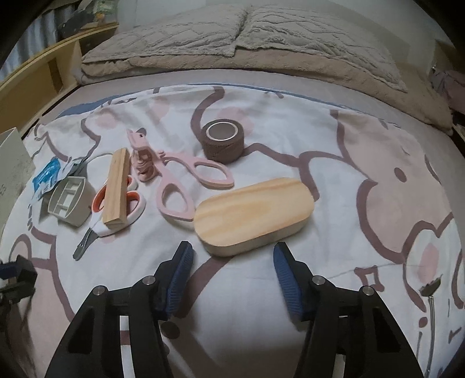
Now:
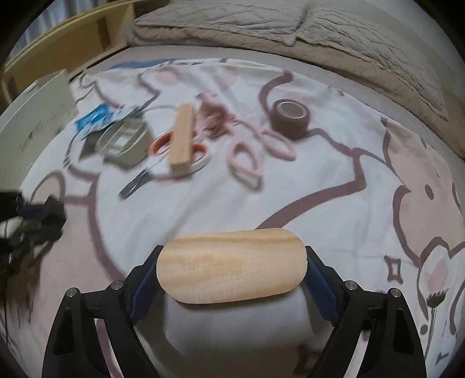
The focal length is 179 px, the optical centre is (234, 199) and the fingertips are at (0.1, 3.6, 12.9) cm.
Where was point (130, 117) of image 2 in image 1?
[71, 175]
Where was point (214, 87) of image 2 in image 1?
[147, 122]
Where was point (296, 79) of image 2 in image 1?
[227, 94]
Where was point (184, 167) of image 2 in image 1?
[118, 222]
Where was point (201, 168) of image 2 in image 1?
[138, 218]
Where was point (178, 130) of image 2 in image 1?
[110, 183]
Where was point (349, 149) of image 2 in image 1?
[293, 157]
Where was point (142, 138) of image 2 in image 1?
[81, 197]
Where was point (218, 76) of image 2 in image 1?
[150, 110]
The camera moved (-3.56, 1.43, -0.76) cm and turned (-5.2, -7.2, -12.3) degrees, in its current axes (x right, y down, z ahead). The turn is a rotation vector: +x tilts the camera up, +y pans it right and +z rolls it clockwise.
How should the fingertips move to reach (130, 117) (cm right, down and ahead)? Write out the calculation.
Match in image 1: (71, 175)
Lens distortion: too large to triangulate
Estimated depth ≈ 16.0 cm
Right of the camera ≈ -11.7 cm
Down from the camera ≈ -9.2 cm
Offset = (right, down, depth) − fingertips = (-11.7, -9.2, 16.0) − (0.1, 3.6, 12.9) = (-11.8, -12.8, 3.1) cm
Between the fingers? no
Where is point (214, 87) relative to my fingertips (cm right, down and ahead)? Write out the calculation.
Match in image 1: (147, 122)
Lens distortion: too large to triangulate
Estimated depth ≈ 21.0 cm
Right of the camera ≈ -2.8 cm
Down from the camera ≈ -15.4 cm
Offset = (right, down, depth) − fingertips = (-2.8, -15.4, 21.0) − (0.1, 3.6, 12.9) = (-2.9, -19.0, 8.1) cm
Between the fingers? no
